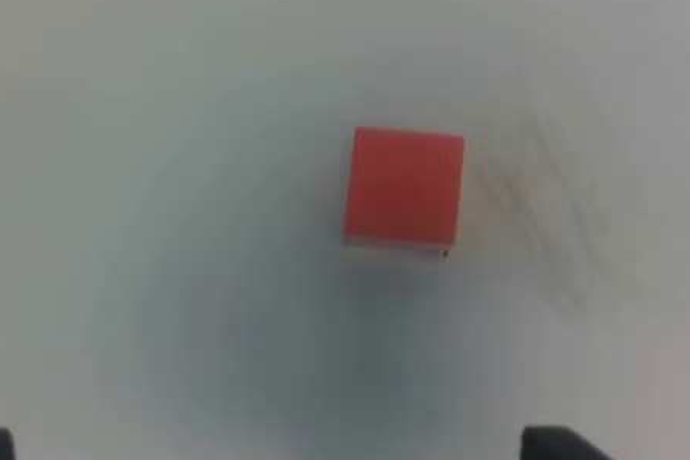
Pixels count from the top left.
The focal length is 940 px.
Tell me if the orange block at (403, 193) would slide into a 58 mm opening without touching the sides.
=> Yes.
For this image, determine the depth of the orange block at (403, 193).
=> 354 mm, roughly.
